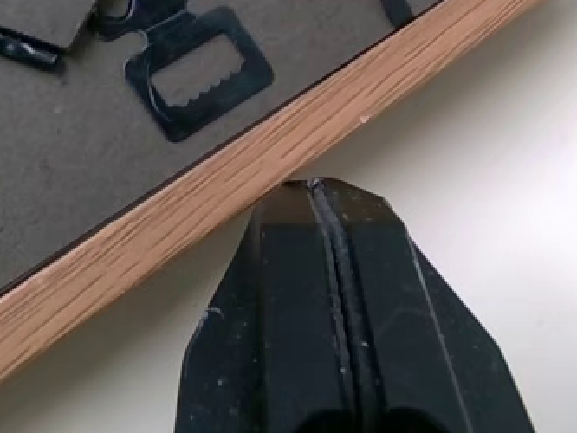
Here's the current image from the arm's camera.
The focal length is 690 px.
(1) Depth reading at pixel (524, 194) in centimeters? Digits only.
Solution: 14.8
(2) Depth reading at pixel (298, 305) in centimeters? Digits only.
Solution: 6.8
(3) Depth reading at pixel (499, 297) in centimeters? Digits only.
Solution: 14.1
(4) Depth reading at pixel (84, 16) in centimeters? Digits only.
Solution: 11.0
